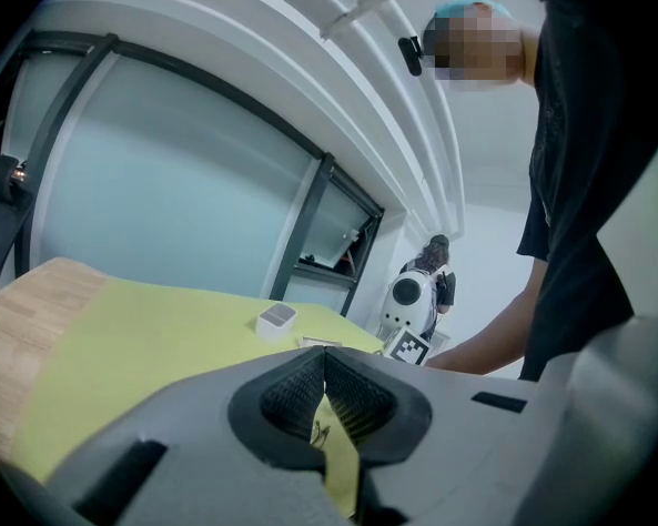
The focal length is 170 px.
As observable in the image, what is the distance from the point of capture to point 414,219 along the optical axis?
187.4cm

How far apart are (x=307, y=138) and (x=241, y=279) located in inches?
42.77

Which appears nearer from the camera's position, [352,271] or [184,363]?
[184,363]

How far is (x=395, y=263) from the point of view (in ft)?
5.690

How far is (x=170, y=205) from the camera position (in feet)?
2.162

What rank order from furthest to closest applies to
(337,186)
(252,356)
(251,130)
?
(337,186) > (251,130) > (252,356)

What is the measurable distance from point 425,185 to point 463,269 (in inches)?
47.90

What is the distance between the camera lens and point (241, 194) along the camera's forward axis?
35.80 inches

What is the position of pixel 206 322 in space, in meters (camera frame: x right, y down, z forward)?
(-0.371, 0.182, 0.423)

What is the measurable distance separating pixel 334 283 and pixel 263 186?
1.103 meters

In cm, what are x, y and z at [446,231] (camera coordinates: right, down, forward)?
(165.3, -44.5, 207.5)

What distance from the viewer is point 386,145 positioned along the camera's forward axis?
109.0 centimetres

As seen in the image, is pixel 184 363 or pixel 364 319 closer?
pixel 184 363

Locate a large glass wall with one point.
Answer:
[157, 194]

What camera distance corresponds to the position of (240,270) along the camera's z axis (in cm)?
103.4

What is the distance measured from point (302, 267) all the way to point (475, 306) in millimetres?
2118

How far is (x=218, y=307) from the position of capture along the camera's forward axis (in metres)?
0.531

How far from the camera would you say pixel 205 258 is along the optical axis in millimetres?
867
